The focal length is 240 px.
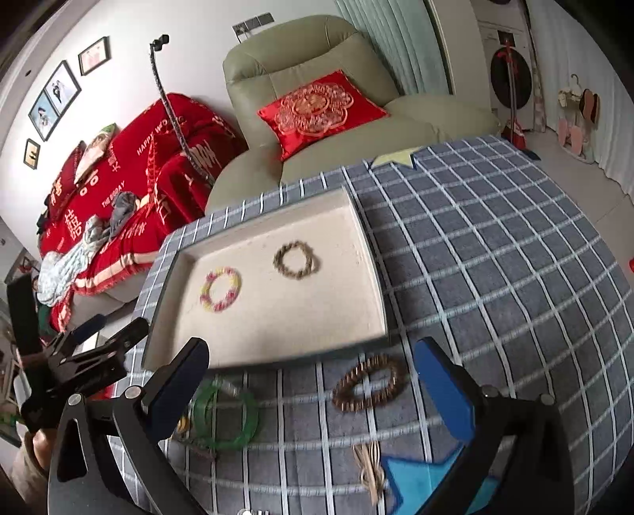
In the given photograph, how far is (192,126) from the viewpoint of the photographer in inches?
42.95

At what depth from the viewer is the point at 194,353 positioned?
90 mm

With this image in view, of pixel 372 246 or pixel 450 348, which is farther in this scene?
pixel 372 246

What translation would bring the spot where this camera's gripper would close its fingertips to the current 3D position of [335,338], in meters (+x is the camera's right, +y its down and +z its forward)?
(0.021, 0.025, 0.086)

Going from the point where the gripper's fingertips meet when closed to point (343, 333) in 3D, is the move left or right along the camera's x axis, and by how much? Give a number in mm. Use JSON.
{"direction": "right", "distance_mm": 29}

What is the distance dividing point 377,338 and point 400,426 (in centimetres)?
7.4

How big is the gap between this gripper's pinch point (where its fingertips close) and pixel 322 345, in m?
0.092

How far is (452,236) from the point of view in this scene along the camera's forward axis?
9.20 inches

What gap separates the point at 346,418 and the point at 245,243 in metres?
0.275

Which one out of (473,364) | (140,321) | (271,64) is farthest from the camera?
(271,64)

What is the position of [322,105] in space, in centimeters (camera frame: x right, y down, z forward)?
(4.3, -59.8, 73.8)

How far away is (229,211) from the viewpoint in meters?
0.449

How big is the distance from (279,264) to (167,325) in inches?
7.30

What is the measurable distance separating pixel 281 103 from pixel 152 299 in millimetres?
870

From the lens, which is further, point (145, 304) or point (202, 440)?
point (145, 304)

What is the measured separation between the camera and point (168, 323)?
30.0 cm

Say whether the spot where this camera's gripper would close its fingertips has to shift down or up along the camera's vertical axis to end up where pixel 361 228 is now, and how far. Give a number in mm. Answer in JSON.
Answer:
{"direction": "up", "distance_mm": 81}

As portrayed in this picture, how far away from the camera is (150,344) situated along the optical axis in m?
0.258

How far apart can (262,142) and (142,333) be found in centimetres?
106.4

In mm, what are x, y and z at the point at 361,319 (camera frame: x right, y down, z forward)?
(46, 45, 218)

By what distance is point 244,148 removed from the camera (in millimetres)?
1409

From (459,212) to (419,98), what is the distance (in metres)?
0.769

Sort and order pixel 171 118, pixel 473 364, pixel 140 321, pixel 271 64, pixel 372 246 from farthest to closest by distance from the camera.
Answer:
pixel 271 64 > pixel 171 118 > pixel 372 246 > pixel 140 321 > pixel 473 364

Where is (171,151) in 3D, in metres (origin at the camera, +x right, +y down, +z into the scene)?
(-0.618, -0.532, 0.863)

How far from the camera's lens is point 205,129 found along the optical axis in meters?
1.112

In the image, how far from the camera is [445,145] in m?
0.342

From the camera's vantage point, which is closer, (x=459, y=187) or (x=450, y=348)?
(x=450, y=348)
